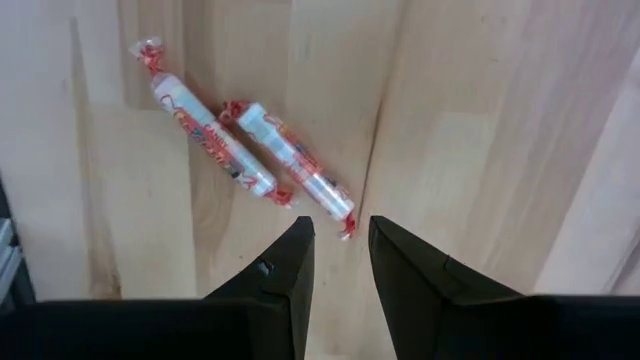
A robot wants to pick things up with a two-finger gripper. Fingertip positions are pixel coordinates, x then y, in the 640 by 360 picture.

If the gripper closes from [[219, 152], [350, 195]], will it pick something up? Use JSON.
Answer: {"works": false, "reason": "too_narrow"}

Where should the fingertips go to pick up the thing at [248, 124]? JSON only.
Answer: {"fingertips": [[218, 185], [303, 105]]}

